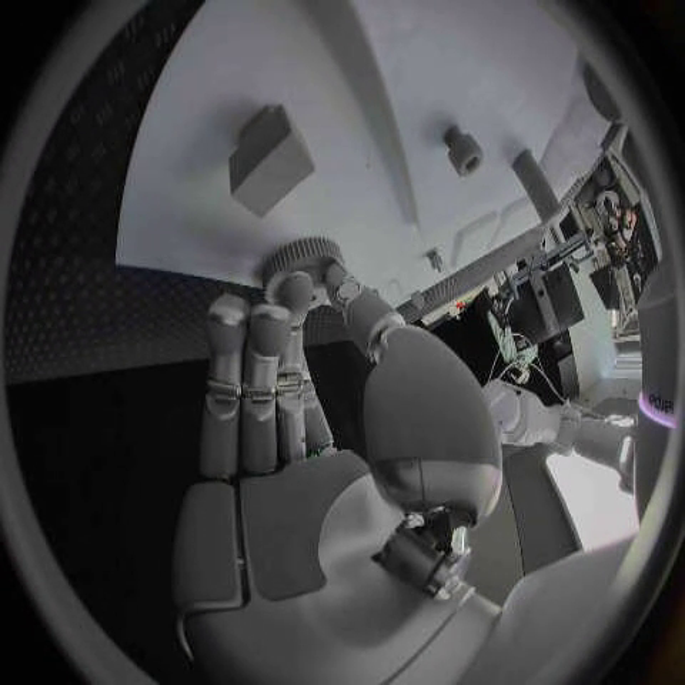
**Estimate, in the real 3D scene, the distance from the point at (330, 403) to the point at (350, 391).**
18.1 cm

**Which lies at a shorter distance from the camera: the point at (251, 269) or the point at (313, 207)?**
the point at (313, 207)

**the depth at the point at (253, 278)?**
12.5 cm

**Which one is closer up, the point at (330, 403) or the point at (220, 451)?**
the point at (220, 451)

